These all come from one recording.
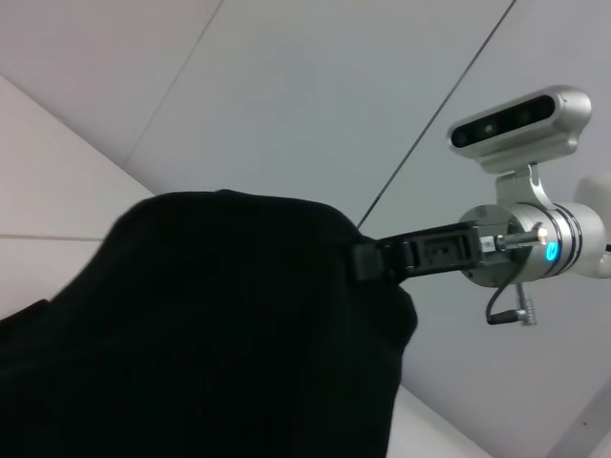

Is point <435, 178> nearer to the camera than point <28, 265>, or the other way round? Point <28, 265>
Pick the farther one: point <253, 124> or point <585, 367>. Point <253, 124>
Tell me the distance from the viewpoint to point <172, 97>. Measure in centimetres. 95.9 centimetres
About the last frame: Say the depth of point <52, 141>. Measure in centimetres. 85.7 centimetres
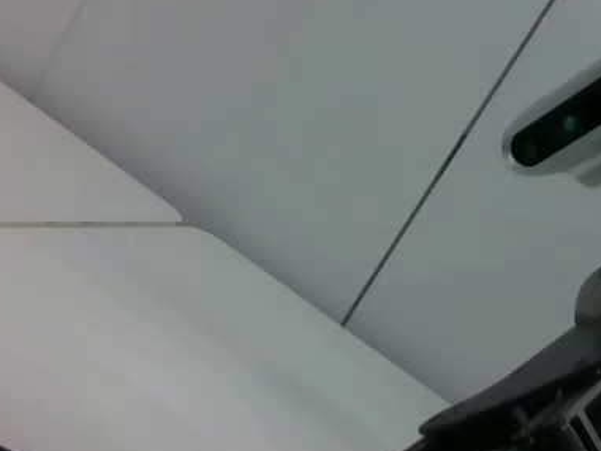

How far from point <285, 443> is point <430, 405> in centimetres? 26.1 centimetres
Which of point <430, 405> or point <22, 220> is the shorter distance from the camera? Point <22, 220>
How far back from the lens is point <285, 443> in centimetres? 56.6 centimetres
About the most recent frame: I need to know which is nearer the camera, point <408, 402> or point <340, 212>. Point <408, 402>
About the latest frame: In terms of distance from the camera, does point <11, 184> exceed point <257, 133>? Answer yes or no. No
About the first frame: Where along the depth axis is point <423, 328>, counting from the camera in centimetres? 85.1 centimetres
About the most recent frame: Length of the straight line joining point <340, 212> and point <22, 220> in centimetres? 32.0 centimetres
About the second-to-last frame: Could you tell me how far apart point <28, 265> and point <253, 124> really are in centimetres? 50.5 centimetres
